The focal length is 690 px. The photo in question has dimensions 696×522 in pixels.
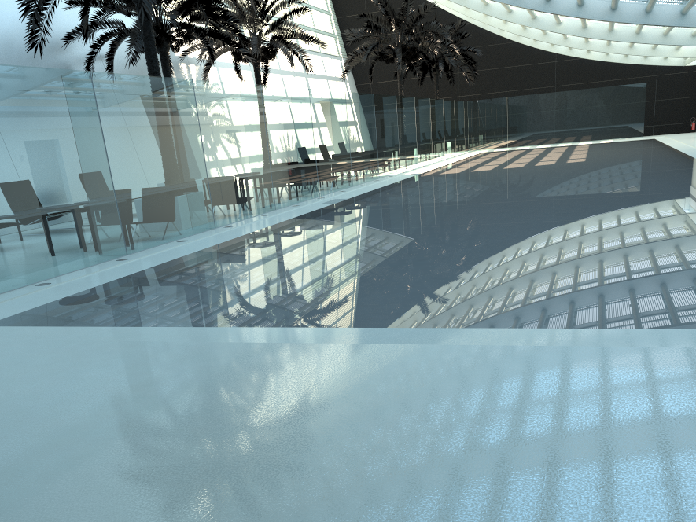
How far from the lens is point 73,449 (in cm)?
362

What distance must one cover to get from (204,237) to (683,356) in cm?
959

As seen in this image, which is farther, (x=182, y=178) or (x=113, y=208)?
(x=182, y=178)

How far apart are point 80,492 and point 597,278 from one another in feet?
17.3

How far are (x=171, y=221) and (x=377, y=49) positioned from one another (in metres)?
20.5

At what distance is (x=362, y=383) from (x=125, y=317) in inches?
139

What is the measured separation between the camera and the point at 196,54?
26994mm

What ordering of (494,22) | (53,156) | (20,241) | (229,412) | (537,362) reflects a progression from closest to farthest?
1. (229,412)
2. (537,362)
3. (20,241)
4. (53,156)
5. (494,22)

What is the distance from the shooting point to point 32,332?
6559 mm

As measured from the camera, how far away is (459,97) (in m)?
42.1

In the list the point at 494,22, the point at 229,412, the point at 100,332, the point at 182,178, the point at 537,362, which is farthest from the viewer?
the point at 494,22

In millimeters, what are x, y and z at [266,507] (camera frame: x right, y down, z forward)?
(-350, 1048, 2812)

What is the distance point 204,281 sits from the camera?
847cm

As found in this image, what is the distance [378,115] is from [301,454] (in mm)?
21811

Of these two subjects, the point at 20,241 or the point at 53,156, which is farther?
the point at 53,156

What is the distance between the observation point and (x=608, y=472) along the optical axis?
2862 millimetres

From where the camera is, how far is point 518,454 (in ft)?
10.2

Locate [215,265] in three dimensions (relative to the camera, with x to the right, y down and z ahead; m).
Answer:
(-1.82, 0.07, 9.63)

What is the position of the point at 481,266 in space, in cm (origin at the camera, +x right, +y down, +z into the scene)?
(151, 7, 789)

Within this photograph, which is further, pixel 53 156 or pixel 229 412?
pixel 53 156

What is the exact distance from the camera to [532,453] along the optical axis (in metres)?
3.10

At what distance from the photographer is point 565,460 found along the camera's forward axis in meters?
3.00

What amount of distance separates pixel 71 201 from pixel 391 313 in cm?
589
